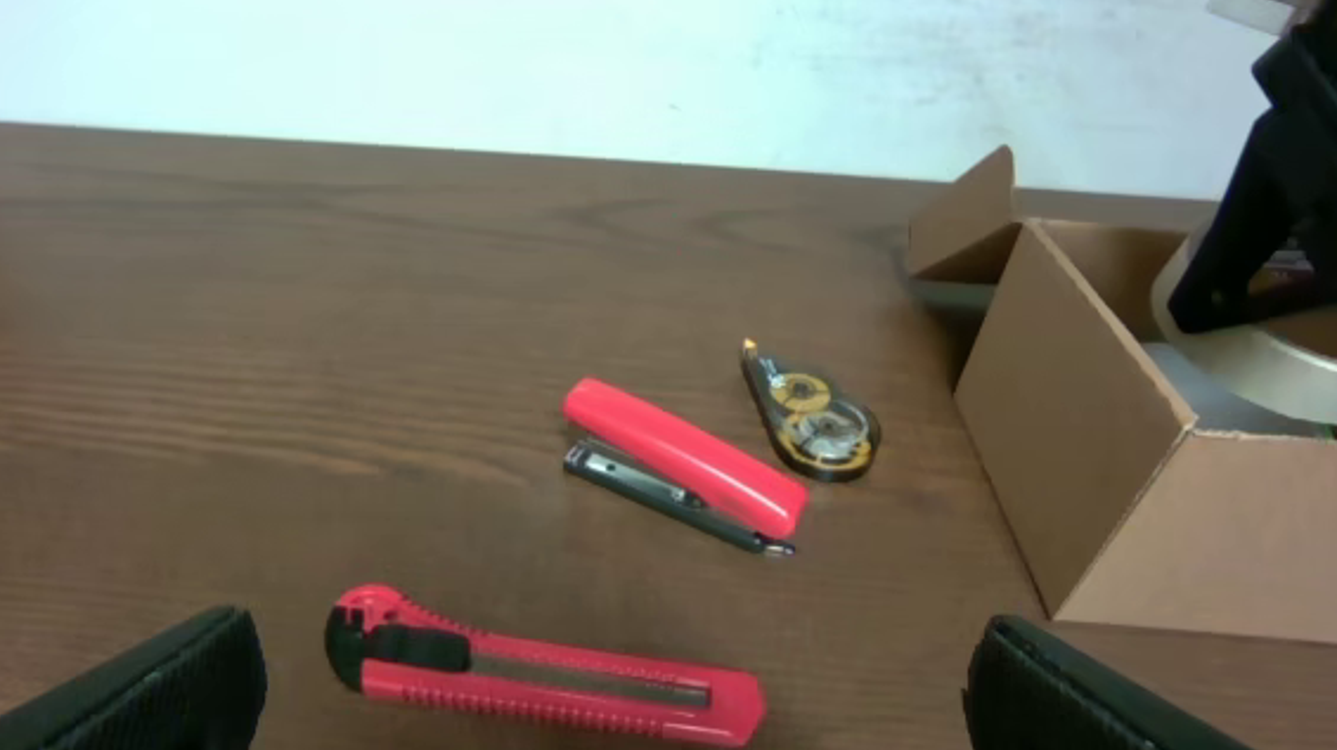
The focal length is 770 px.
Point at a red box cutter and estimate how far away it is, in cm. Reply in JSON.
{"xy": [408, 656], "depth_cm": 24.6}
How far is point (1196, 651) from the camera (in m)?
0.278
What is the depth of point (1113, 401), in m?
0.257
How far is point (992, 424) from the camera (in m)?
0.343
